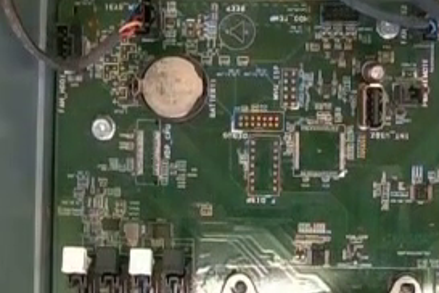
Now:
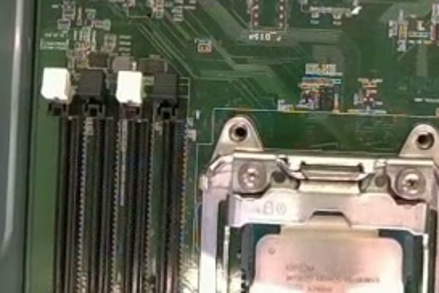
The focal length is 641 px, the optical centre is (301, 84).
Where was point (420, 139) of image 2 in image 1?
[403, 289]
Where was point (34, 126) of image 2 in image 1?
[54, 286]
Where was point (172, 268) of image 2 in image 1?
out of view
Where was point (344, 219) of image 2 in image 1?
out of view
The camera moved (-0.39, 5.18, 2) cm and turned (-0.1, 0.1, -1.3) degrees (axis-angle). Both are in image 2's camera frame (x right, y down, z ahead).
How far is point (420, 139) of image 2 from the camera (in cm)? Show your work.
In image 1: (403, 289)
Lens distortion: small
With the camera's turn undone = (403, 289) rotated by (0.1, -0.1, 1.3) degrees = (397, 290)
Disparity in y = 290 − 139 = 151 px
Pixels from centre = 290 − 84 = 206 px
Depth = (focal length × move down − pixels from centre × move ahead) ÷ disparity = (641 × 5.18 − 206 × 2) ÷ 151 = (3320.38 − 412) ÷ 151 = 2908.38 ÷ 151 = 19.3 cm
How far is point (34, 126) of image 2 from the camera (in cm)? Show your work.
In image 1: (54, 286)
Lens distortion: small
With the camera's turn undone = (54, 286) rotated by (0.1, -0.1, 1.3) degrees = (48, 279)
Disparity in y = 279 − 126 = 153 px
Pixels from centre = 279 − 84 = 195 px
Depth = (focal length × move down − pixels from centre × move ahead) ÷ disparity = (641 × 5.18 − 195 × 2) ÷ 153 = (3320.38 − 390) ÷ 153 = 2930.38 ÷ 153 = 19.2 cm
